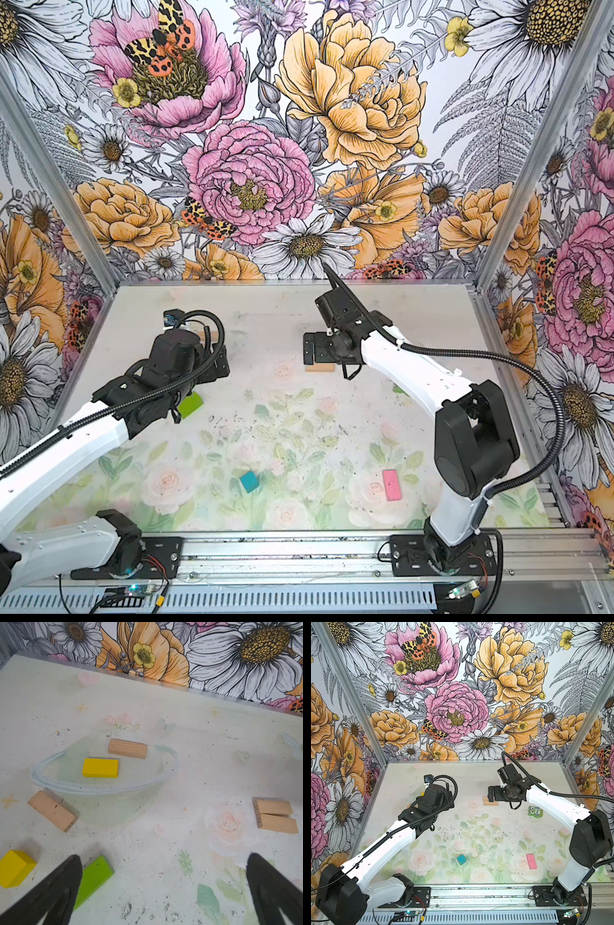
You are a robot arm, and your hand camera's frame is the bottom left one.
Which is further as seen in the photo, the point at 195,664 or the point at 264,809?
the point at 195,664

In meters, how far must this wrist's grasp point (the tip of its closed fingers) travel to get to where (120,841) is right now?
0.208

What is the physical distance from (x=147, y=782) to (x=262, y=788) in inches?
9.88

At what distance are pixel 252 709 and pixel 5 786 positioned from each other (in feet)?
1.927

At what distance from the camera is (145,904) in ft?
0.837

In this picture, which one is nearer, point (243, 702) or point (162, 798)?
point (162, 798)

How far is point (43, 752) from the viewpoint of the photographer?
34.3 cm

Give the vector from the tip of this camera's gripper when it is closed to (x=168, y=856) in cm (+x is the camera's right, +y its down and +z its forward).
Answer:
(2.2, 7.9, 18.8)

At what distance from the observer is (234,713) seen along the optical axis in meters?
0.443

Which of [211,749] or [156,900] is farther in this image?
[211,749]

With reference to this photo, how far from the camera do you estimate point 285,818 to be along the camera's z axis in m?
0.313

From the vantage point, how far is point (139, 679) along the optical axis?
1.546 feet

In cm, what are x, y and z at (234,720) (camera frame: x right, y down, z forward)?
(21.9, -13.1, 43.1)

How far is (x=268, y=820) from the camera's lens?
1.013 ft

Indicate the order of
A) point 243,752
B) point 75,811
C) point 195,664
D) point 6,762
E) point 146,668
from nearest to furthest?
point 75,811
point 6,762
point 243,752
point 195,664
point 146,668

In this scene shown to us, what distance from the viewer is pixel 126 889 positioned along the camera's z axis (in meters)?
0.261

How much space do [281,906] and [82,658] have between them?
0.590 m

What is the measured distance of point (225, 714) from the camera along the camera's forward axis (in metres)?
0.438

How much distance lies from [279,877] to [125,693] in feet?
1.456

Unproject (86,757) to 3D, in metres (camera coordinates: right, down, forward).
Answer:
(-0.126, -0.030, 0.347)

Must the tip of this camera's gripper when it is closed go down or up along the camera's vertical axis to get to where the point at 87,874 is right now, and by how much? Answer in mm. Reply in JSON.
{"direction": "down", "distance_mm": 78}

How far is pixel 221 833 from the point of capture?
1.004 feet

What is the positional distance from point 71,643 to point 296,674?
0.591 meters

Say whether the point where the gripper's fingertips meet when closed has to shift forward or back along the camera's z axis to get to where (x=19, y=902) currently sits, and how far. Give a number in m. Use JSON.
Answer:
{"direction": "back", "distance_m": 0.026}

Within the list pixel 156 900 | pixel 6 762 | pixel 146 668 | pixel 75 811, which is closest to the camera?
pixel 156 900

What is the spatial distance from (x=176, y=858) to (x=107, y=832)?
12.0cm

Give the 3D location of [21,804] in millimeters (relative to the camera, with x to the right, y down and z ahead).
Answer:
(-211, 47, 300)
